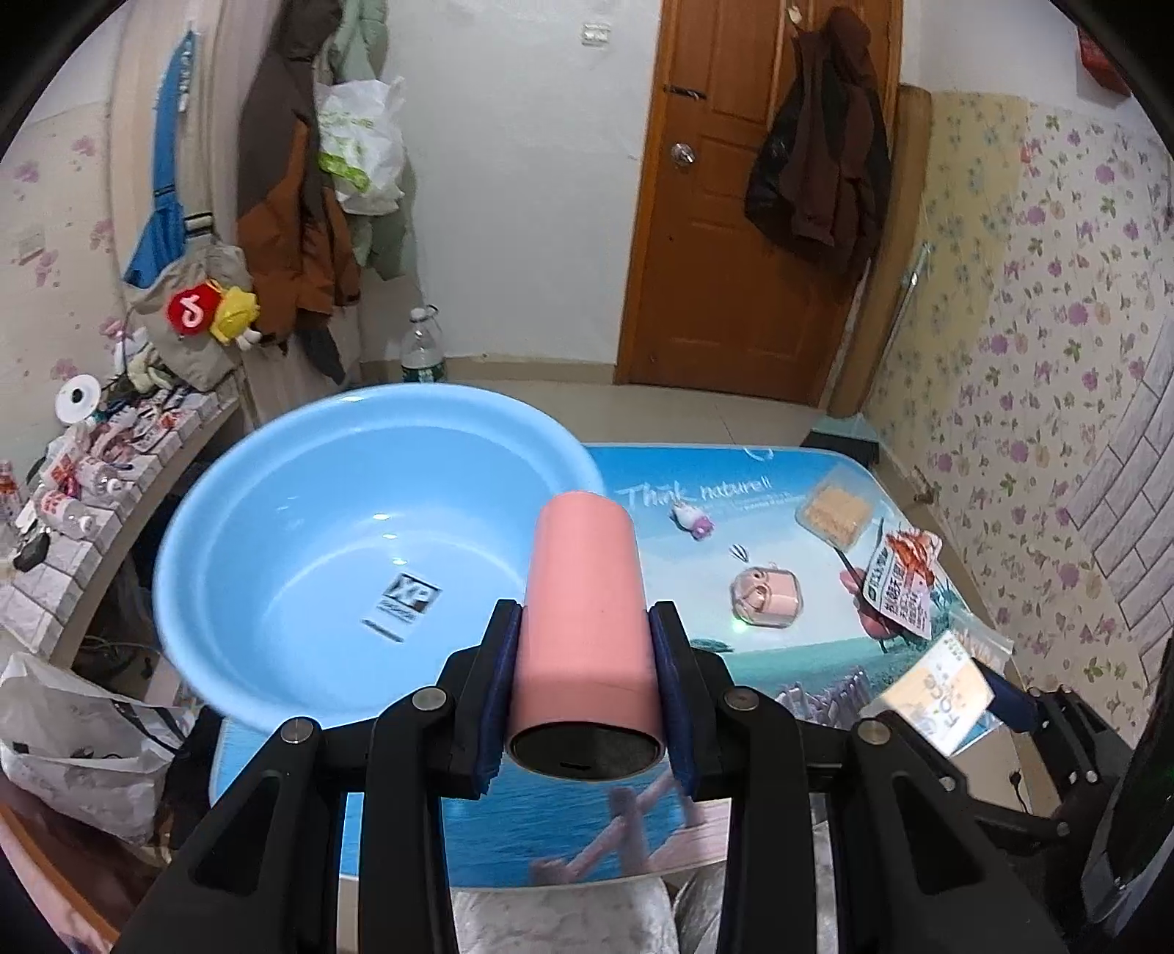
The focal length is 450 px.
The pink cylinder is roughly 30 mm across.
In this photo, of the pink cylinder and the light blue basin, the more distant one is the light blue basin.
Going straight from the light blue basin at [352, 544] to the pink cylinder at [585, 713] covers 292 mm.
